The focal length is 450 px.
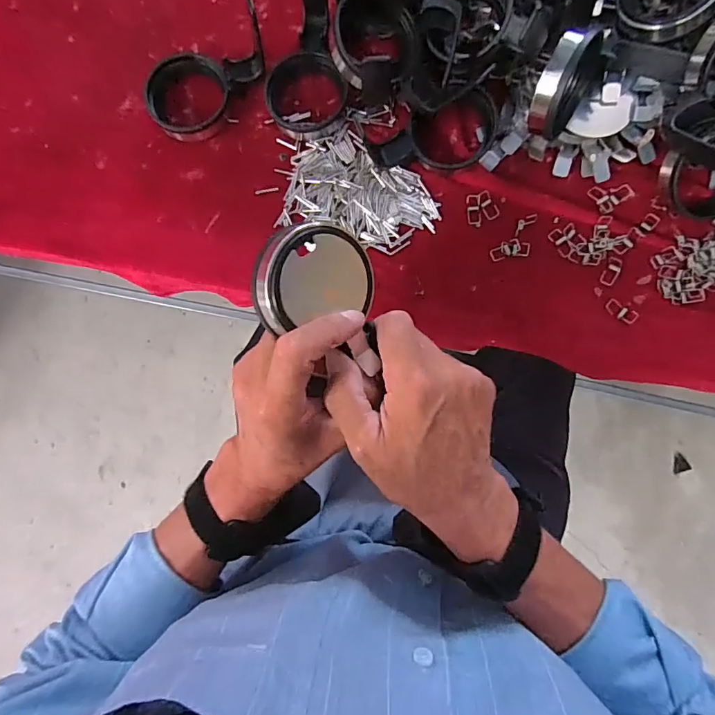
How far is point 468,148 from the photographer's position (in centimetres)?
38.3

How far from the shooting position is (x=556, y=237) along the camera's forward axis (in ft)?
1.228

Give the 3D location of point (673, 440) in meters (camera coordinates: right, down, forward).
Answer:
(0.704, 0.181, 1.019)

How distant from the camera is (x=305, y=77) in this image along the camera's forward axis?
1.271 ft

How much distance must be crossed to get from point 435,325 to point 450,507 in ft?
0.545

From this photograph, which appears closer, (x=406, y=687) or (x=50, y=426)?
(x=406, y=687)

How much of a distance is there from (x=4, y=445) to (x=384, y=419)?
1.205 m

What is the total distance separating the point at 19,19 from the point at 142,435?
892mm

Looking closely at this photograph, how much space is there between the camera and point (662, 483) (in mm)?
1011

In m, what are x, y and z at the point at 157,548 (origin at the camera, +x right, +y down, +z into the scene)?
(-0.140, 0.133, 0.320)

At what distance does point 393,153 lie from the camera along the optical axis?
0.368 meters

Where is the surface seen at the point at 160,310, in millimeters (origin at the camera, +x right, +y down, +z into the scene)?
(-477, -117, 1083)

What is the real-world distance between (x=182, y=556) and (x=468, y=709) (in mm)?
197

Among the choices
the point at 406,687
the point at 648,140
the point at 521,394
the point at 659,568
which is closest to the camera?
the point at 406,687

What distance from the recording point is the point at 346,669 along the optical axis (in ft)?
0.737

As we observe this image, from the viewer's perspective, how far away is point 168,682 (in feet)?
0.610

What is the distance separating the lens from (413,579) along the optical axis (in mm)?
325

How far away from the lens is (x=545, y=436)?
1.934 ft

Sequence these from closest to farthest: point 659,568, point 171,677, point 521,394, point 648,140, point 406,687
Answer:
point 171,677, point 406,687, point 648,140, point 521,394, point 659,568

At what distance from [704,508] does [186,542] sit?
1.122 meters

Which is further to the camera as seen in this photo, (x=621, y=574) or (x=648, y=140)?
(x=621, y=574)

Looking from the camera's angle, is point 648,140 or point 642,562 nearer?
point 648,140

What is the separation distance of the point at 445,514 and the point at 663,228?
300mm
